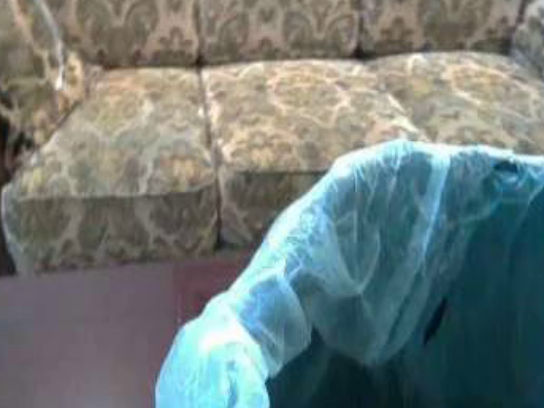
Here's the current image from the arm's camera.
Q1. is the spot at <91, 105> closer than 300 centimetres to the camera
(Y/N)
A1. Y

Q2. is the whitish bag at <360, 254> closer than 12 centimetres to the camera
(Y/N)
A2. N

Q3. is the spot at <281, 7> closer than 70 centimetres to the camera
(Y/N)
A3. N

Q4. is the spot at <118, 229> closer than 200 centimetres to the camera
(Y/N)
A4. Y

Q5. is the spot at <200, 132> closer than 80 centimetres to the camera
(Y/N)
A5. N

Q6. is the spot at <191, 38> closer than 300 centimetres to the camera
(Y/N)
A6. Y

